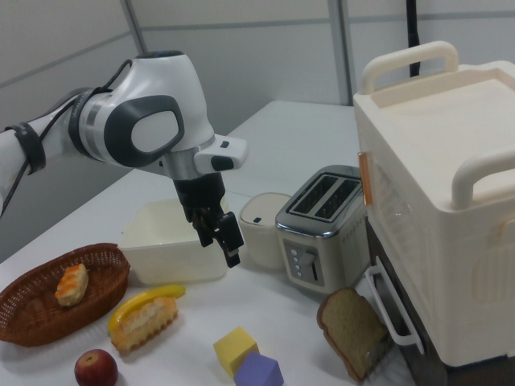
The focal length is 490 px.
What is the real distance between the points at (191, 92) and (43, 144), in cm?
21.0
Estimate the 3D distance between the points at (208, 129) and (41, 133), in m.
0.224
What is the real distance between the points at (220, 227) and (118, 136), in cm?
21.4
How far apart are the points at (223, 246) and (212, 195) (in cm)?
8.6
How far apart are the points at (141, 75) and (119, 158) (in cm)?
11.2
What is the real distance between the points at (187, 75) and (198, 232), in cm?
29.2
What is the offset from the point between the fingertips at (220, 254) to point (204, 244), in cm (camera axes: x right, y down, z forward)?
-3.1, -1.3, 2.9
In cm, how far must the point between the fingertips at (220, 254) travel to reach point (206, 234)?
4.9
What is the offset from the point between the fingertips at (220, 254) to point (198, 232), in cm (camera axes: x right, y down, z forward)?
-4.0, -3.7, 1.4
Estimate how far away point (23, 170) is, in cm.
63.4
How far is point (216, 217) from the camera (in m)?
0.755
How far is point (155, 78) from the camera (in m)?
0.639
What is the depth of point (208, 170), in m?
0.713
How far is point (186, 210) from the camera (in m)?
0.845
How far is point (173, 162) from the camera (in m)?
0.708
